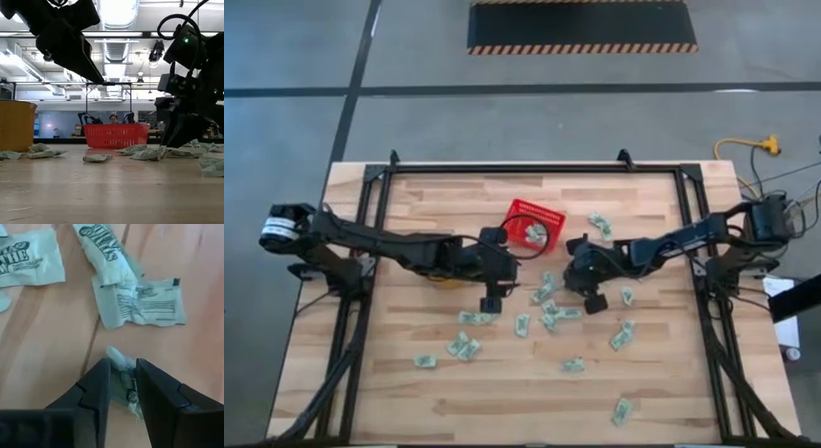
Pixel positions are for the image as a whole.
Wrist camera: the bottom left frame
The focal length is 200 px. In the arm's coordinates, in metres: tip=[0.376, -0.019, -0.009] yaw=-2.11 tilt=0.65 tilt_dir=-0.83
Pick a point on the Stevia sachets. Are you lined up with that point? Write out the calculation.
Stevia sachets: at (19, 258)
Going straight down, the gripper lands at: (127, 369)
Error right in the image ≈ -0.059 m
Error up in the image ≈ 0.056 m
Image right, in the arm's axes = (cos(yaw), sin(yaw)) = (cos(-2.11), sin(-2.11)) = (-0.513, -0.858)
Image up, in the arm's axes = (-sin(yaw), cos(yaw)) = (0.858, -0.513)
Move = error right × image right + error up × image up = -0.059 × (-0.513, -0.858) + 0.056 × (0.858, -0.513) = (0.078, 0.022) m
Goal = tip + move = (0.376, -0.019) + (0.078, 0.022) = (0.454, 0.003) m
Distance to move = √(0.078² + 0.022²) = 0.081 m
Lined up (within 0.02 m)? 0.081 ≥ 0.02, so no
